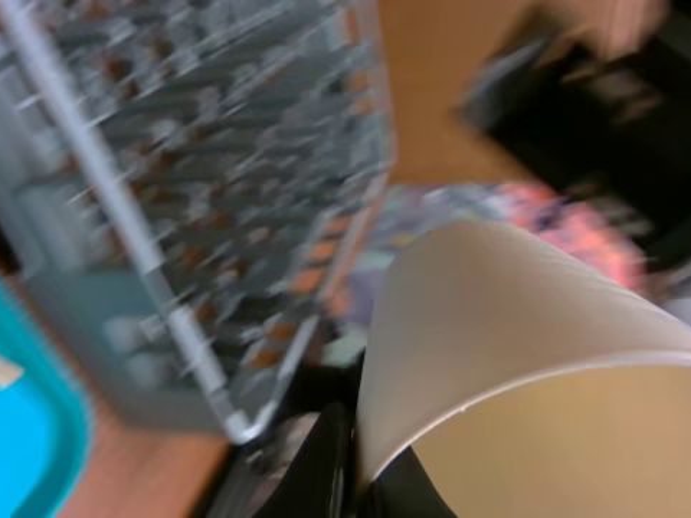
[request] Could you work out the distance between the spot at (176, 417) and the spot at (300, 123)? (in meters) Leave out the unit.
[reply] 0.356
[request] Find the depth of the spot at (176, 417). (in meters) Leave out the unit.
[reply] 0.329
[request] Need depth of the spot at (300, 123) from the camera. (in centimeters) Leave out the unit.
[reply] 55.0
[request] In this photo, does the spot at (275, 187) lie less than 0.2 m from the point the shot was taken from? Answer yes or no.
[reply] no
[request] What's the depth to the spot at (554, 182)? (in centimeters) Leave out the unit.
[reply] 23.1
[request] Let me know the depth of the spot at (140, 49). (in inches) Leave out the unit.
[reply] 14.0
